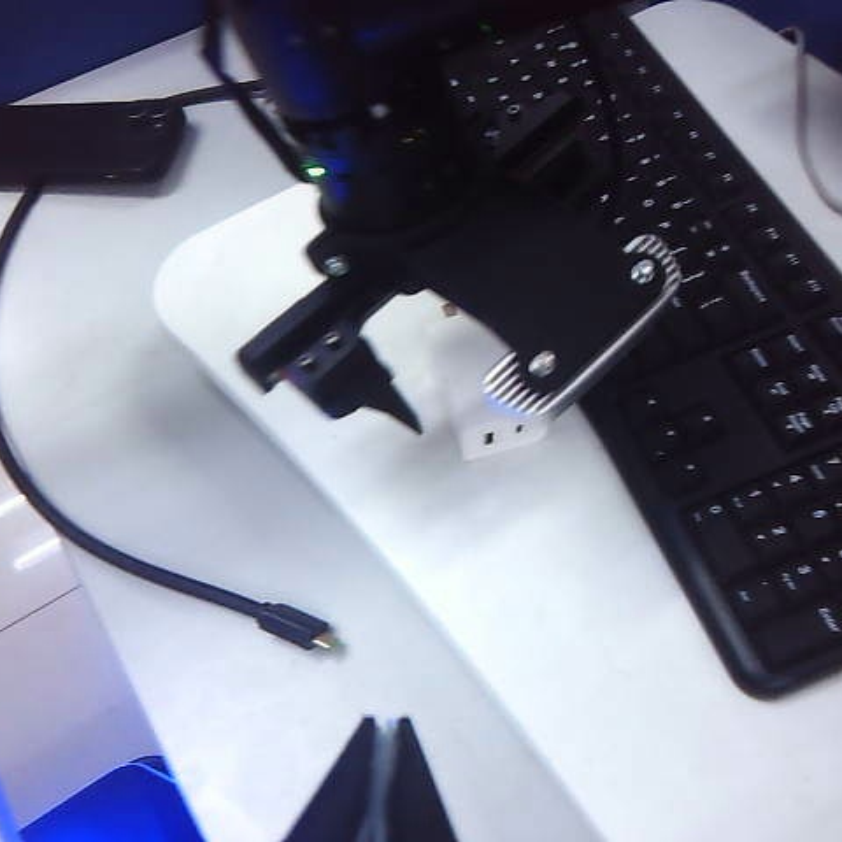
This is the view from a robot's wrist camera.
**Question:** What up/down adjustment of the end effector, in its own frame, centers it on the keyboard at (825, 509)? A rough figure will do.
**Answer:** Down: 14 centimeters

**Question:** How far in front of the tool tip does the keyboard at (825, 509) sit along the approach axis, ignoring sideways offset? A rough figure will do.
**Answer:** Approx. 22 centimeters

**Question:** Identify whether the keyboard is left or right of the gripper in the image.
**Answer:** Right

